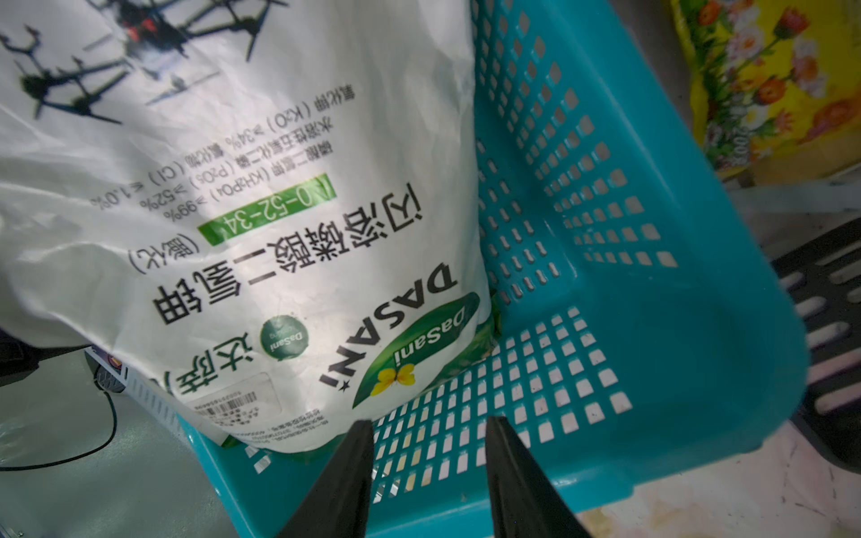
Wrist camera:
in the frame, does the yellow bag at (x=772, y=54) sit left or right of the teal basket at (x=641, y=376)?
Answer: right
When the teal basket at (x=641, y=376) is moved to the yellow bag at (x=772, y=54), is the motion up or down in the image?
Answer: up
